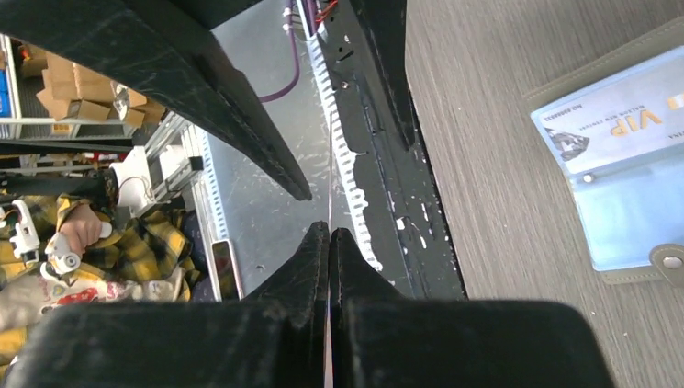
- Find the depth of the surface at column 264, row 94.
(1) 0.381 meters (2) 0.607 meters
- 2
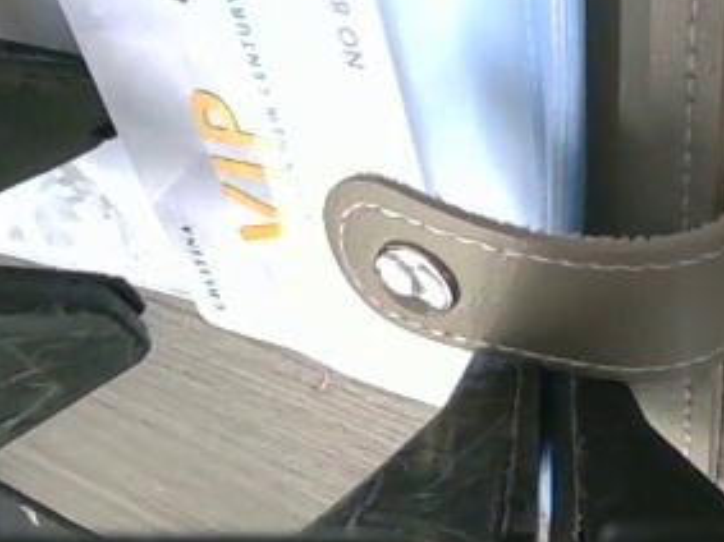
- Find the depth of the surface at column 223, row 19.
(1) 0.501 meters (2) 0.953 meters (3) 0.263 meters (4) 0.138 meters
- 4
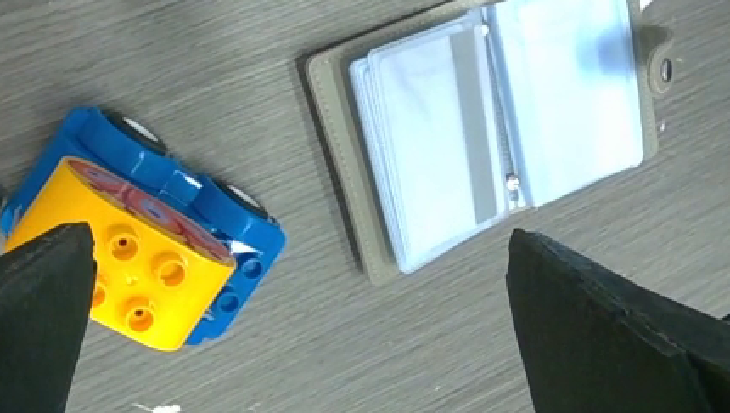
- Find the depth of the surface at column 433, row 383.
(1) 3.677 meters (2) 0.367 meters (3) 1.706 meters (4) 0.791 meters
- 2
